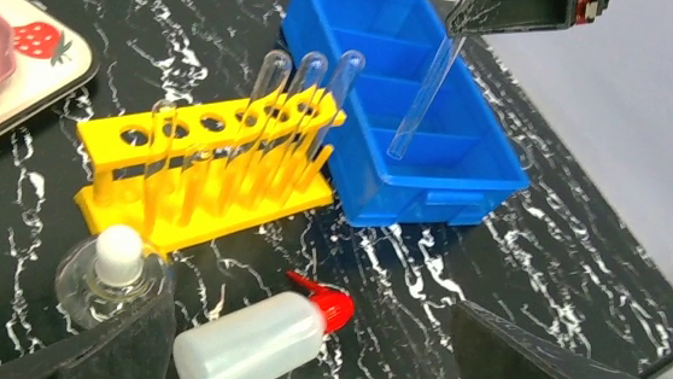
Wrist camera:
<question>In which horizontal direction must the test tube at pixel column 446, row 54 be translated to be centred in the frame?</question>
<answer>left</answer>
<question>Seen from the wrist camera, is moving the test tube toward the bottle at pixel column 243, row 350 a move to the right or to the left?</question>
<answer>left</answer>
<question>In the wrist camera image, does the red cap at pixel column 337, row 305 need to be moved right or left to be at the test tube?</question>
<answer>right</answer>
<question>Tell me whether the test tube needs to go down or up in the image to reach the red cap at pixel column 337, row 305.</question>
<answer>down</answer>
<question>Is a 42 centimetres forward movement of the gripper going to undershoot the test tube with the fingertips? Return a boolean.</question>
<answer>false</answer>
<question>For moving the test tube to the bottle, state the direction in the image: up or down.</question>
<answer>down</answer>
